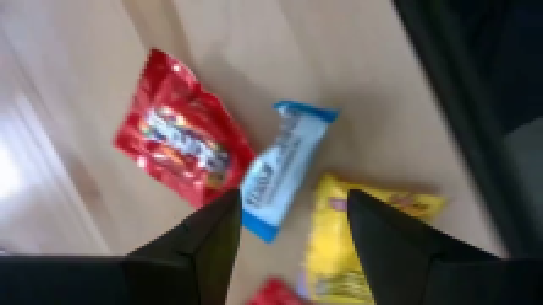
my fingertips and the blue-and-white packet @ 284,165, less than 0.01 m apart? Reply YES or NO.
NO

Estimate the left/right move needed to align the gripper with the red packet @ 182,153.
0.063 m to the left

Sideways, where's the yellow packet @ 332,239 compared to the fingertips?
0.022 m to the right

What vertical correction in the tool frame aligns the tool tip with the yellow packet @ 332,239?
0.041 m down

